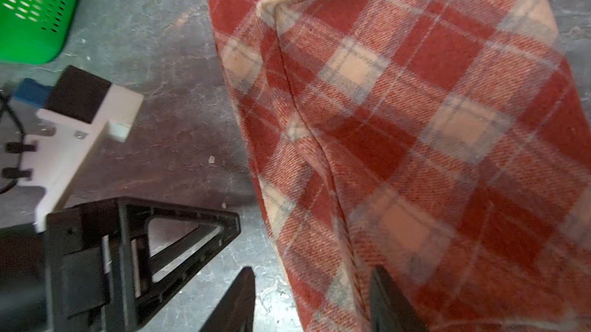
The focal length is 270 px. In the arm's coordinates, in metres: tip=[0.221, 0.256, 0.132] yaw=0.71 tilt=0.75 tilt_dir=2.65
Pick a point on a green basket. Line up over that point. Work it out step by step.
Green basket: pixel (13, 24)
Going straight down, the gripper lands at: (343, 245)
Offset right in the image ≈ -0.364 m
Offset up in the image ≈ 0.204 m
Image right, in the arm's axes = (cos(yaw), sin(yaw)) = (cos(0.71), sin(0.71)) = (0.758, 0.652)
Image up, in the arm's axes = (-sin(yaw), cos(yaw)) = (-0.652, 0.758)
Move = offset right × image right + offset up × image up = -0.364 × (0.758, 0.652) + 0.204 × (-0.652, 0.758) = (-0.409, -0.083) m
Target = tip + move = (0.221, 0.256) + (-0.409, -0.083) = (-0.188, 0.173) m
Length of the move = √((-0.409)² + (-0.083)²) = 0.417 m
Lined up before the move (within 0.02 m)? 0.417 ≥ 0.02, so no
